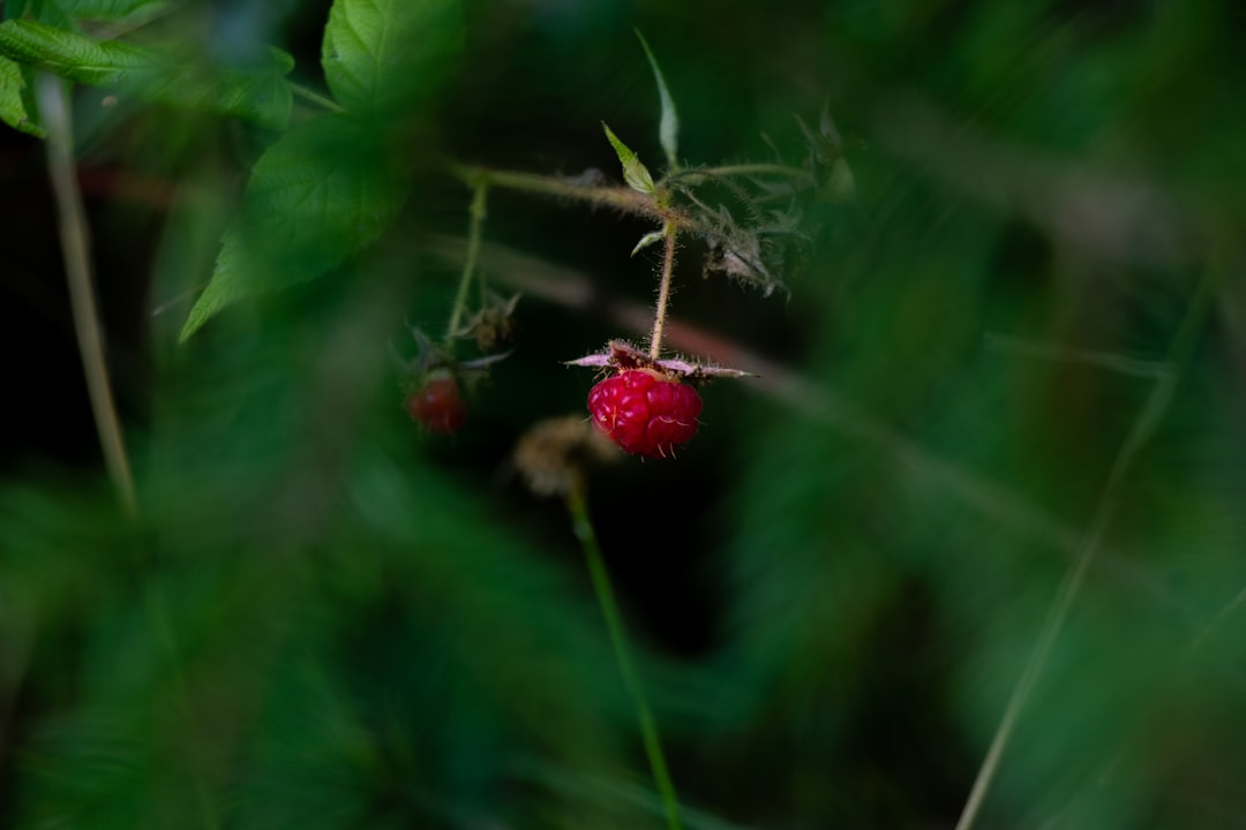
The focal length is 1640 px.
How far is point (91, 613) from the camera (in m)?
0.248
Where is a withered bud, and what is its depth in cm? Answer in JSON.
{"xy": [561, 454], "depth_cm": 25.4}
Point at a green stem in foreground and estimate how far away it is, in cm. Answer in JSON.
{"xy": [471, 253], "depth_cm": 21.4}
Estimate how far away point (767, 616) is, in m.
0.268
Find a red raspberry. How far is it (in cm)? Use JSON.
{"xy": [644, 412], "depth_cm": 19.9}
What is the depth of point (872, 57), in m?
0.227
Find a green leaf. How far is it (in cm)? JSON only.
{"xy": [305, 212], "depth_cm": 20.0}
